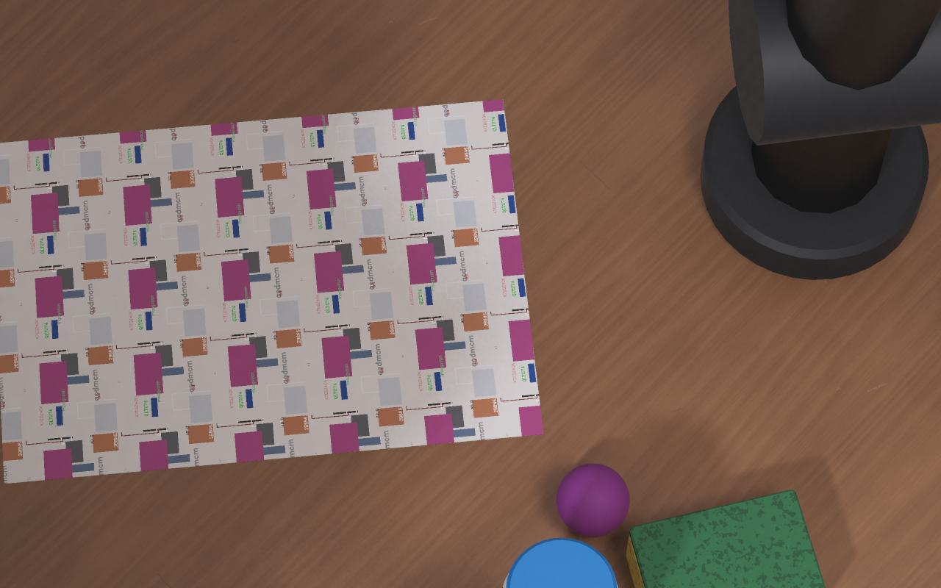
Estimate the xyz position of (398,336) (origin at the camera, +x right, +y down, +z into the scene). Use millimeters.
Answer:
(-40, 24, 1757)

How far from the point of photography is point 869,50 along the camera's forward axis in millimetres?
1554

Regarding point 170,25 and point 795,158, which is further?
point 170,25

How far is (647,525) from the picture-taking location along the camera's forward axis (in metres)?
1.668

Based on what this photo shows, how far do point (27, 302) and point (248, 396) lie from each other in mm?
138

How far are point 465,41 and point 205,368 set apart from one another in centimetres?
25.4

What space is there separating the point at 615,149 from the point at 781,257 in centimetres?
12.3

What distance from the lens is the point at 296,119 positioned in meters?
1.813

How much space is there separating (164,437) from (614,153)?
30.7cm

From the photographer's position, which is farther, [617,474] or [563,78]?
[563,78]

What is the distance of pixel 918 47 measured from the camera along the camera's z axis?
1.589m

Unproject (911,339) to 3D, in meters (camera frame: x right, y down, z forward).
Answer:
(0.247, 0.025, 1.759)

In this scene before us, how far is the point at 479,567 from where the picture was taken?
5.580 ft

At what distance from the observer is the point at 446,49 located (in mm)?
1833

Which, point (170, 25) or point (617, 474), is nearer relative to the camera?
point (617, 474)

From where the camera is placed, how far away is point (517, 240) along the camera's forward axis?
178.2cm

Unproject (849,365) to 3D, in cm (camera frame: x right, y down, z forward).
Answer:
(21.1, 4.0, 175.2)

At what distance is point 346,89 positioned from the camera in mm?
1822

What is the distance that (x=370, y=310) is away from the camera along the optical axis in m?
1.763

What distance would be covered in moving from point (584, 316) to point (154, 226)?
250 mm

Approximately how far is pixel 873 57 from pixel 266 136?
40.3cm
